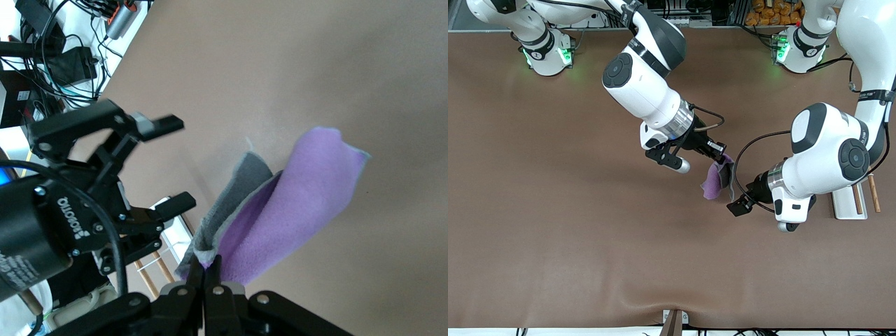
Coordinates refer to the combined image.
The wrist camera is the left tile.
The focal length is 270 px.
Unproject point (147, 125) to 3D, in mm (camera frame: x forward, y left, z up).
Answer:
(243, 70, 39)

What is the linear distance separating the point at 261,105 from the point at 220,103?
0.09 m

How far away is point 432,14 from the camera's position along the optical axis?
31.0cm

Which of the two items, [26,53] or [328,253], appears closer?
[328,253]

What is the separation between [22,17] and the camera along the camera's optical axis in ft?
2.59

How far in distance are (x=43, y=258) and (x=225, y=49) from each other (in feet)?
1.34

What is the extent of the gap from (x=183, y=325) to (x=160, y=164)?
1.946ft

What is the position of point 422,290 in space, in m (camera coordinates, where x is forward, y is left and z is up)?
(0.403, -0.296, -0.183)

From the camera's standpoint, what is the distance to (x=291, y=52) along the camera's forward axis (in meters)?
0.41

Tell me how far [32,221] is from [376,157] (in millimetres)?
410

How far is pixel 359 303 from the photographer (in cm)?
46.9

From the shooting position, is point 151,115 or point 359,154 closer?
point 359,154

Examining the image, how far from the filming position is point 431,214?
36.8 cm

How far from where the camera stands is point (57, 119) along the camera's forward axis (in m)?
0.21

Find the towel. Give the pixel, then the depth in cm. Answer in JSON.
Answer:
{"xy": [294, 203], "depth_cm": 17.7}

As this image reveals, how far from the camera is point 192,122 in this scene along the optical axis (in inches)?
22.35

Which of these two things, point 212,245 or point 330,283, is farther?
point 330,283

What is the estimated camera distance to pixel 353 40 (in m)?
0.36
